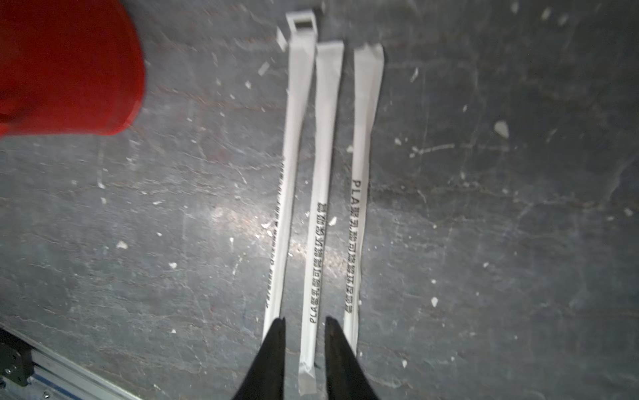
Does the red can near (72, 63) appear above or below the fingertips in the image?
above
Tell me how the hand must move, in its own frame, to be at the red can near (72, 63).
4.9 inches left, 3.8 inches up and 2.8 inches forward
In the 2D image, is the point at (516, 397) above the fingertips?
no
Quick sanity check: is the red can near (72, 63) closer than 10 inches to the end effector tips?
yes
